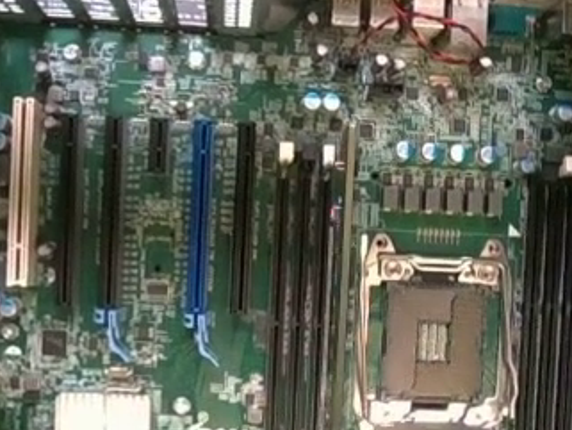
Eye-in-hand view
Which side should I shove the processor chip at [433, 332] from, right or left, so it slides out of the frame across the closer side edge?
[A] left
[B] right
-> A
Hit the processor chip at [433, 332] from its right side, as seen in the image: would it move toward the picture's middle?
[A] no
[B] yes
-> B
